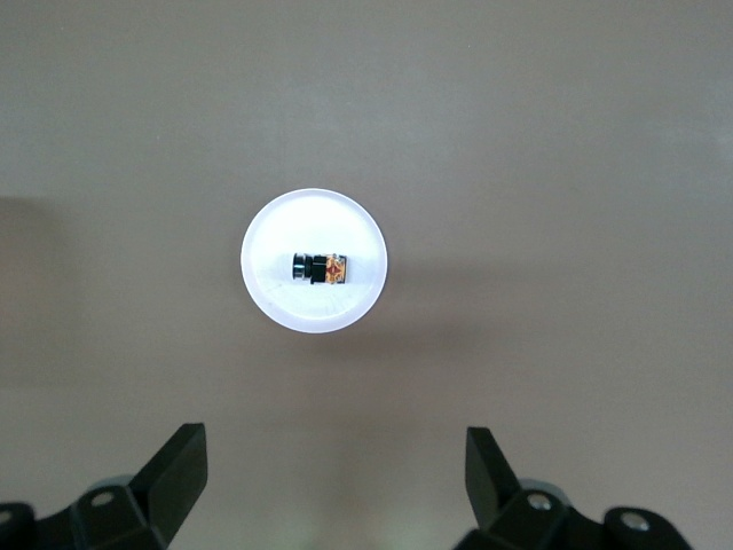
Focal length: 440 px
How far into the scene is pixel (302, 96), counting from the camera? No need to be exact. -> Approximately 21 inches.
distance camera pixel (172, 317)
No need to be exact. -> Looks like 23 inches.
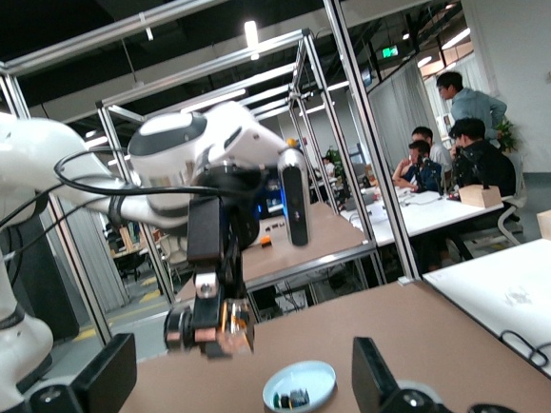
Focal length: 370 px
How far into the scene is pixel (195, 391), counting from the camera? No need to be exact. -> Approximately 41 inches.
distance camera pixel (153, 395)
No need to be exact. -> Looks like 43 inches.
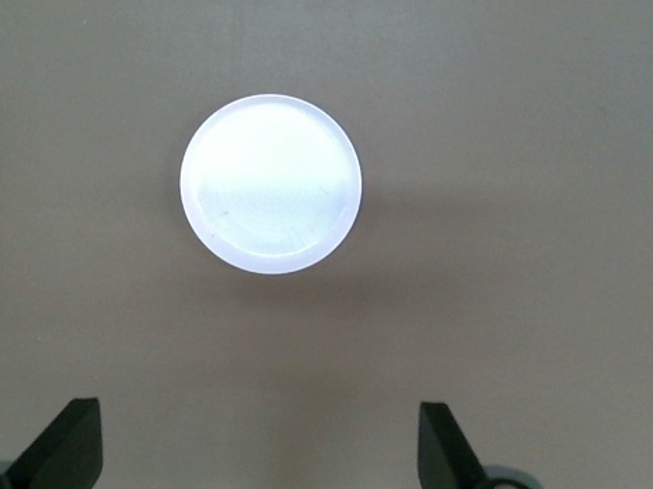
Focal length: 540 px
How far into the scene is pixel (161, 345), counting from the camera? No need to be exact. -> Approximately 24 inches.
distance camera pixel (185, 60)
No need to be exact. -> Looks like 21 inches.
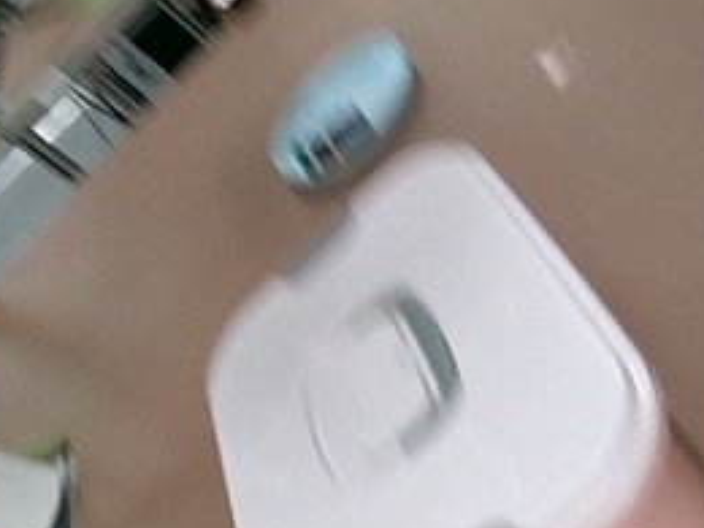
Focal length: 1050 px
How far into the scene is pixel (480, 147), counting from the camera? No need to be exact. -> Approximately 36 inches.
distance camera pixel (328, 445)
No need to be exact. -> Looks like 22 inches.
